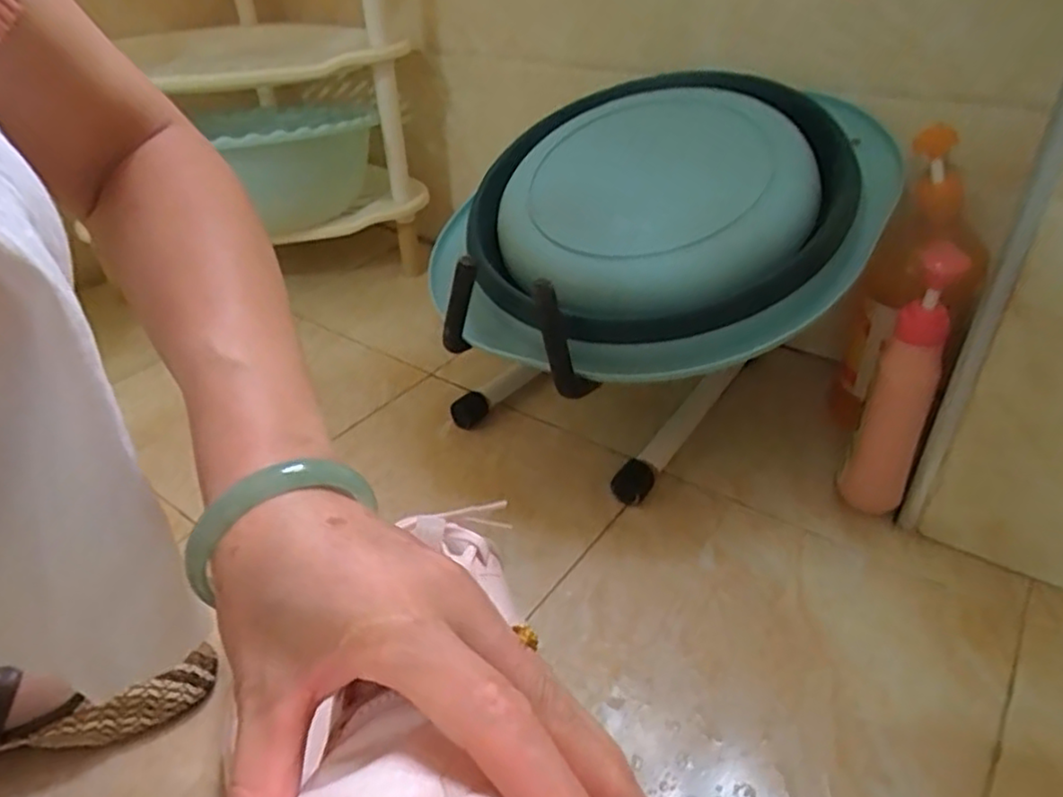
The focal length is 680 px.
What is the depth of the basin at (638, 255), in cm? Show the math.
Edges: (429, 273), (902, 184)
Physical size ≈ 42.1 cm
Size in pixels = √((902 − 429)² + (273 − 184)²) = 481 px
Distance = focal length × physical size / size in pixels = 680 × 42.1 / 481 = 59.5 cm
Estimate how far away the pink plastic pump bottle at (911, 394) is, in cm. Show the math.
Edges: (951, 241), (860, 512)
Physical size ≈ 23.0 cm
Size in pixels = √((951 − 860)² + (512 − 241)²) = 286 px
Distance = focal length × physical size / size in pixels = 680 × 23.0 / 286 = 54.7 cm
